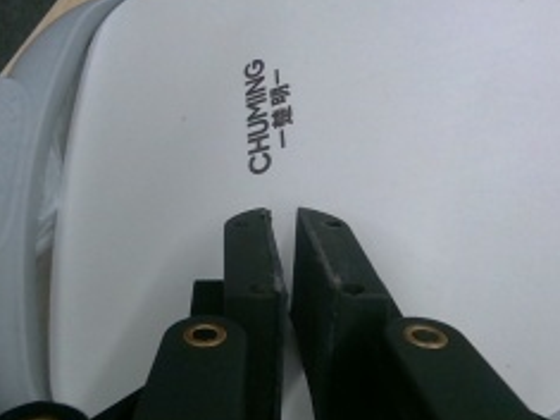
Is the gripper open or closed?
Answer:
The gripper is nearly closed, with only a narrow gap between its fingers.
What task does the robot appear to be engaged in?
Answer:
The gripper appears to be positioned over a smooth white surface, but the exact task is not clear.
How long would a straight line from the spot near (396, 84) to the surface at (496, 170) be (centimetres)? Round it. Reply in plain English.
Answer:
Between the spot near (396, 84) and the surface at (496, 170), the distance is 3cm.
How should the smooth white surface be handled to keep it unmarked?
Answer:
Gently, without scraping it.
